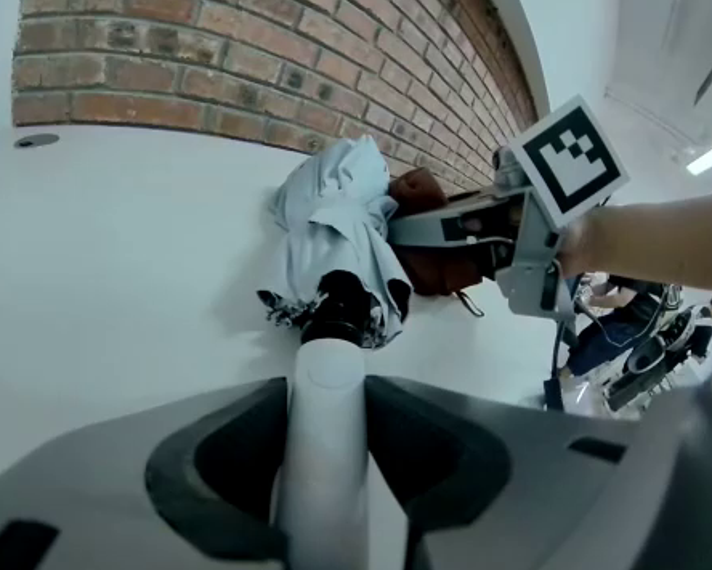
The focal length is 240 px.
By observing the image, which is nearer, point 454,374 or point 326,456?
point 326,456

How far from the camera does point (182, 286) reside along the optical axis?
0.448 ft

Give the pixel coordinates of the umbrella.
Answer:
(348, 227)

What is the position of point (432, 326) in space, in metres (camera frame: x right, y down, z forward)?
(0.073, 0.041, 0.233)

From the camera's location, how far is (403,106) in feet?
1.94

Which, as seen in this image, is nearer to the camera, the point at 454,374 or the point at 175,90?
the point at 454,374

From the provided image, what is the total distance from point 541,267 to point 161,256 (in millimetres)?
286

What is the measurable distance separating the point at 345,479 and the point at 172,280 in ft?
0.49

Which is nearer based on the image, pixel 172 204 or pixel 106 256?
pixel 106 256

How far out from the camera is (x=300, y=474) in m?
0.08

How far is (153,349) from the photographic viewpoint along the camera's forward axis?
0.10m

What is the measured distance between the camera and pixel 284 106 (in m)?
0.41

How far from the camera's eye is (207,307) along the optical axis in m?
0.14

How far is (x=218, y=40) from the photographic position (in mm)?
248

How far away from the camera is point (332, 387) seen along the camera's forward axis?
96mm

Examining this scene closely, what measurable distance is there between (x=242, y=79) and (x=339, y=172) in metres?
0.37

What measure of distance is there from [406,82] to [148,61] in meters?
0.61

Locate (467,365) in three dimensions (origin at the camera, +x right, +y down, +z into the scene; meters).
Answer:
(0.102, 0.074, 0.213)
